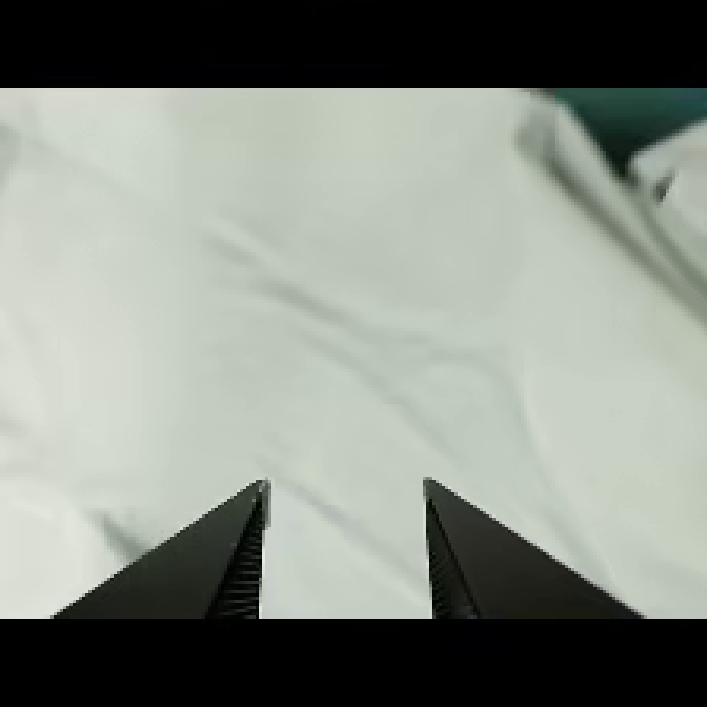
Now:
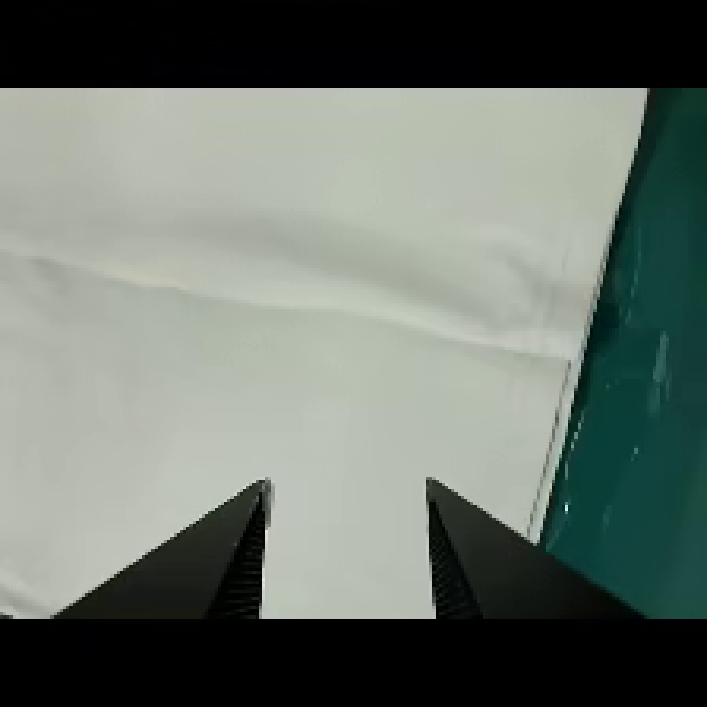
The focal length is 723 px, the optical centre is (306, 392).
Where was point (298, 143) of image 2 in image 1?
[641, 429]
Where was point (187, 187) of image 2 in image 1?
[500, 417]
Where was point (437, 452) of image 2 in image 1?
out of view
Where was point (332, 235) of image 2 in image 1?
[644, 534]
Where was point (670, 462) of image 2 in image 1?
out of view
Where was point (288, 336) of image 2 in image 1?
hidden
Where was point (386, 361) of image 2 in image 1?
out of view
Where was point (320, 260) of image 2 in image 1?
[618, 550]
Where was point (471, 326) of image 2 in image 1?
out of view
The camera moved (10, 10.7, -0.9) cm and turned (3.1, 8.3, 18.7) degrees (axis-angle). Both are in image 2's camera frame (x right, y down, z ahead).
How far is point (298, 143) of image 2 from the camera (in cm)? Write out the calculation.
In image 1: (641, 429)
Lens distortion: small
With the camera's turn undone = (641, 429) rotated by (-3.1, -8.3, -18.7) degrees = (523, 377)
Parallax in y = 377 - 143 = 234 px
Pixels from centre = 377 - 392 = -15 px
Depth = (focal length · move down - pixels from centre · move ahead) / parallax = (723 · 10.7 - (-15) · (-0.9)) / 234 = (7736.1 - 13.5) / 234 = 7722.6 / 234 = 33.0 cm
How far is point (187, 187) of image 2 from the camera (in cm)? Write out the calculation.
In image 1: (500, 417)
Lens distortion: small
With the camera's turn undone = (500, 417) rotated by (-3.1, -8.3, -18.7) degrees = (397, 409)
Parallax in y = 409 - 187 = 222 px
Pixels from centre = 409 - 392 = 17 px
Depth = (focal length · move down - pixels from centre · move ahead) / parallax = (723 · 10.7 - 17 · (-0.9)) / 222 = (7736.1 - (-15.3)) / 222 = 7751.4 / 222 = 34.9 cm
